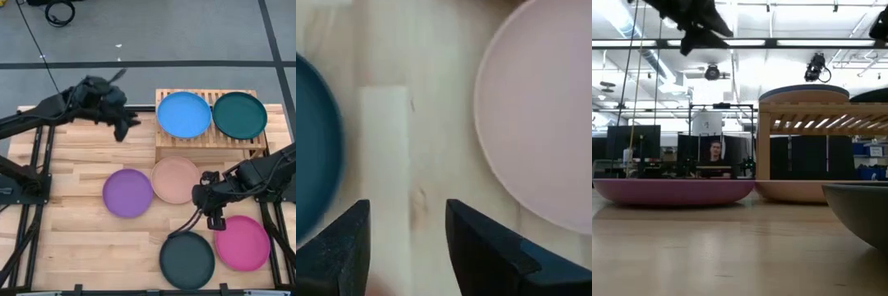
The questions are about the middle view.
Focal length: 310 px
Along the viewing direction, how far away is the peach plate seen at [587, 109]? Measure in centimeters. The camera is 27.8 cm from the peach plate seen at [587, 109].
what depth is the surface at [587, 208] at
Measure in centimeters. Somewhere near 26.4 cm.
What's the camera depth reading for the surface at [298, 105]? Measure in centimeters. About 25.4 cm from the camera.
